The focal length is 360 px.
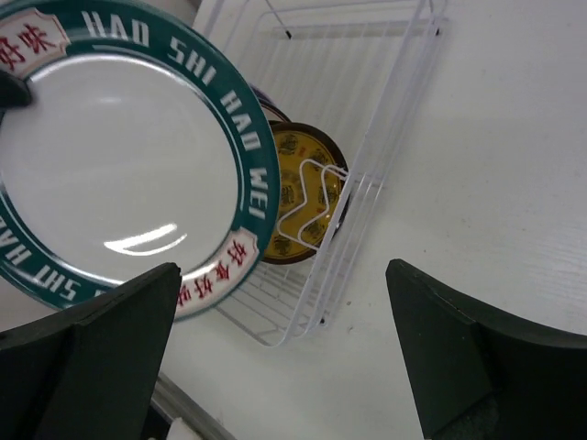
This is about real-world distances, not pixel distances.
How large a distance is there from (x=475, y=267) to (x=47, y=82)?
0.35 meters

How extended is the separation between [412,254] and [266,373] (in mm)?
225

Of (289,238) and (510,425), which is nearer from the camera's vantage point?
(510,425)

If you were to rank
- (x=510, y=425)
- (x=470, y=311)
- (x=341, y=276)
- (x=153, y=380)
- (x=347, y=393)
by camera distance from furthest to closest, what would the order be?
(x=341, y=276) > (x=347, y=393) > (x=153, y=380) > (x=470, y=311) > (x=510, y=425)

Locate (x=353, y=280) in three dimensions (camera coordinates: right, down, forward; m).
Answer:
(0.064, 0.065, 0.402)

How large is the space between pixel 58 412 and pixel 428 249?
1.123ft

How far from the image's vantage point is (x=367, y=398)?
0.36 m

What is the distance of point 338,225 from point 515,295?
18.8 centimetres

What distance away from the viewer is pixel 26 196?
0.20 metres

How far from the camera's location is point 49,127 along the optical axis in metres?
0.20

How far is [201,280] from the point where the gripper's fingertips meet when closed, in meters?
0.09

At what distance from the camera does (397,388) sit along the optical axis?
34.7 cm

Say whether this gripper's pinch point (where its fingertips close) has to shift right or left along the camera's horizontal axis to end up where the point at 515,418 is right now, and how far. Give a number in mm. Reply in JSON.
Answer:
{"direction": "right", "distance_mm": 45}

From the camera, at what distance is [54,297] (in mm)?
214

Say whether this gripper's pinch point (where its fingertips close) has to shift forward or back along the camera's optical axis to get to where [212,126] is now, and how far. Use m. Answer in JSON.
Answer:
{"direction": "forward", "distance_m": 0.046}

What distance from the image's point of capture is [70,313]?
0.09 metres

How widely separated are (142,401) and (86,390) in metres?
0.03

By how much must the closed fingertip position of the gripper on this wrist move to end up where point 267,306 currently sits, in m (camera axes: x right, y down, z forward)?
(-0.030, 0.087, 0.310)

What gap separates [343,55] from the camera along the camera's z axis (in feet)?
1.61

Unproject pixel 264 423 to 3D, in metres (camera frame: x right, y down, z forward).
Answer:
(-0.036, 0.235, 0.421)

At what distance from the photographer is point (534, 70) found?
0.35 metres

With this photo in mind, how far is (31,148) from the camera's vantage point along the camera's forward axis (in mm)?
198

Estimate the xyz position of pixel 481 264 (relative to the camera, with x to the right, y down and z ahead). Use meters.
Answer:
(0.171, 0.039, 0.332)

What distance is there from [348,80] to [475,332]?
0.45m

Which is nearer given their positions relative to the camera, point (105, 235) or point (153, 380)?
point (153, 380)

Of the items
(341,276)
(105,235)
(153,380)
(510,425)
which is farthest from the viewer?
(341,276)

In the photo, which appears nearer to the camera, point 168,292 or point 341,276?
point 168,292
